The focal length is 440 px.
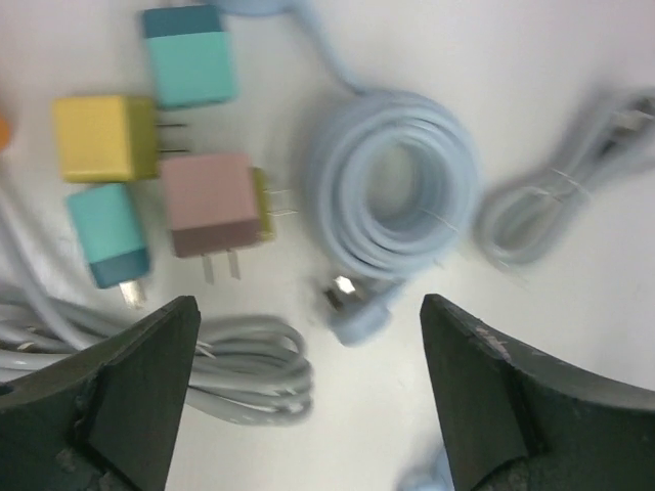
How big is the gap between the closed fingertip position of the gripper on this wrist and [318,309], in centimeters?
13.9

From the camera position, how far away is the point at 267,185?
265 mm

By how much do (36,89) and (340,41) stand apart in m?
0.171

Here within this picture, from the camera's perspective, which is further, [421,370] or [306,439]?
[421,370]

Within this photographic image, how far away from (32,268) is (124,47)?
125 millimetres

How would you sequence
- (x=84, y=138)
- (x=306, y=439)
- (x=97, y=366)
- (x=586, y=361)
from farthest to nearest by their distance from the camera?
(x=586, y=361)
(x=306, y=439)
(x=84, y=138)
(x=97, y=366)

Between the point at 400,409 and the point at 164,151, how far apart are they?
0.235 m

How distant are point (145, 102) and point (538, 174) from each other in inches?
10.73

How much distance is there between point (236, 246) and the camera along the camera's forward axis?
0.693 feet

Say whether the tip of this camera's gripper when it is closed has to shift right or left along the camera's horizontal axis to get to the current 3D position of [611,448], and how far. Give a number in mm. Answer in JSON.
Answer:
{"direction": "right", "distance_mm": 41}

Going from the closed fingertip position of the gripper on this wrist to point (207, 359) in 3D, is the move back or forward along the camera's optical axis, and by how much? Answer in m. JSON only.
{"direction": "forward", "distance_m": 0.085}

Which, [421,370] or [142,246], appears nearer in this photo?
[142,246]

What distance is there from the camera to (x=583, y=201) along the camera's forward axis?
35.1 centimetres

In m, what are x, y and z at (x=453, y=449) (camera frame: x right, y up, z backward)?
(0.033, -0.053, -0.116)

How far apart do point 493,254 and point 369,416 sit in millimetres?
143

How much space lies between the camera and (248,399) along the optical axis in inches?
9.48

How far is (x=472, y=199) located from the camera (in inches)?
10.97

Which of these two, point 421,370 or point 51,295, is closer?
point 51,295

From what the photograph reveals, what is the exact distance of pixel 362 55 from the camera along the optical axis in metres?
0.279

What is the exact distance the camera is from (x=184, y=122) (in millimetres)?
244

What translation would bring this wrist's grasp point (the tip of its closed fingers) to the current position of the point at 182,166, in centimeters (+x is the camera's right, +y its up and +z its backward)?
(-6.0, 5.5, -5.0)

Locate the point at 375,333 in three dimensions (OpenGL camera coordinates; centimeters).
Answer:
(3.0, -5.6, -27.9)

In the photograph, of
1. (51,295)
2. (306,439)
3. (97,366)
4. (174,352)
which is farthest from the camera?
(306,439)

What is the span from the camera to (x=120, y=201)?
202mm

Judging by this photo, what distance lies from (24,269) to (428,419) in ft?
0.915

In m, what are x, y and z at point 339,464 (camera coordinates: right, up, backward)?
(0.008, -0.152, -0.305)

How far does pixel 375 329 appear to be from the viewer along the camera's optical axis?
277 millimetres
